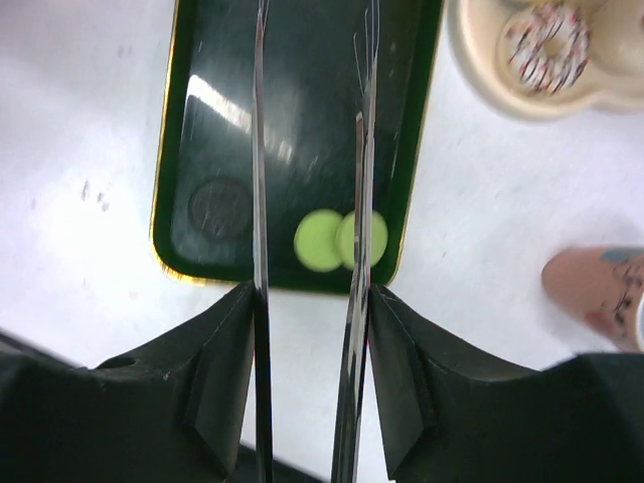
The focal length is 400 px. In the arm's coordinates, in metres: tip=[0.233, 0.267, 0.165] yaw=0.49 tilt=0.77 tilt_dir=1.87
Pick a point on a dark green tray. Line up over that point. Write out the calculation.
Dark green tray: at (312, 88)
Going straight down, the gripper lands at: (278, 241)
Error right in the picture ≈ 0.026 m
Error up in the picture ≈ 0.114 m
Picture right, in the arm's axes = (cos(yaw), sin(yaw)) = (cos(0.49), sin(0.49)) = (0.882, 0.471)
Picture up, in the arm's axes = (-sin(yaw), cos(yaw)) = (-0.471, 0.882)
Move = error right × picture right + error up × picture up = 0.026 × (0.882, 0.471) + 0.114 × (-0.471, 0.882) = (-0.031, 0.113) m
Target = tip + move = (0.233, 0.267) + (-0.031, 0.113) = (0.202, 0.380) m
Length of the move = √((-0.031)² + 0.113²) = 0.117 m
Lined up before moving (within 0.02 m)? 0.117 ≥ 0.02, so no
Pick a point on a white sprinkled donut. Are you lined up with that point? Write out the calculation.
White sprinkled donut: at (541, 70)
Going straight down, the gripper lands at: (278, 241)
Error right in the picture ≈ 0.193 m
Error up in the picture ≈ 0.128 m
Picture right, in the arm's axes = (cos(yaw), sin(yaw)) = (cos(0.49), sin(0.49)) = (0.882, 0.471)
Picture up, in the arm's axes = (-sin(yaw), cos(yaw)) = (-0.471, 0.882)
Move = error right × picture right + error up × picture up = 0.193 × (0.882, 0.471) + 0.128 × (-0.471, 0.882) = (0.110, 0.204) m
Target = tip + move = (0.233, 0.267) + (0.110, 0.204) = (0.343, 0.471) m
Length of the move = √(0.110² + 0.204²) = 0.232 m
Lined up (within 0.02 m)? 0.232 ≥ 0.02, so no
